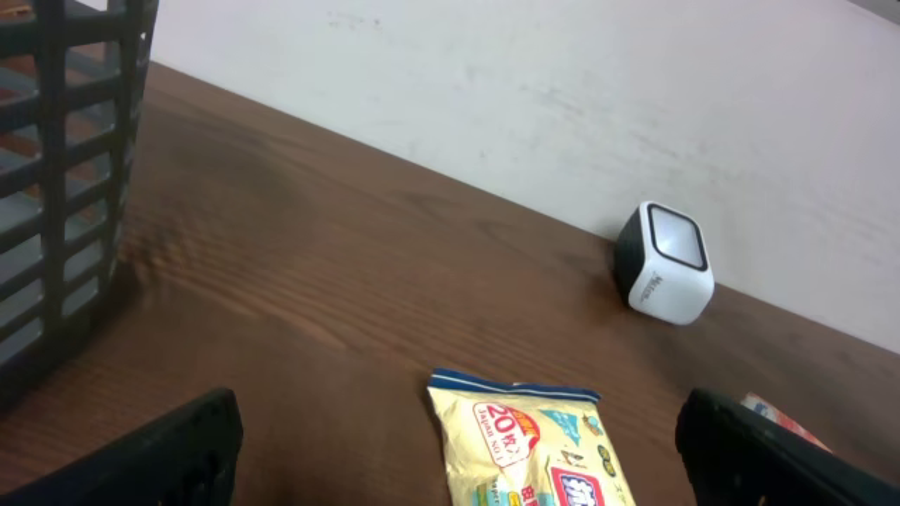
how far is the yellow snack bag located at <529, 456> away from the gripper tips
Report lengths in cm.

Distance is 18.0 cm.

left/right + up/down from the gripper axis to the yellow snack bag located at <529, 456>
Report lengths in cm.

You'd move 4.3 cm to the right and 13.9 cm down.

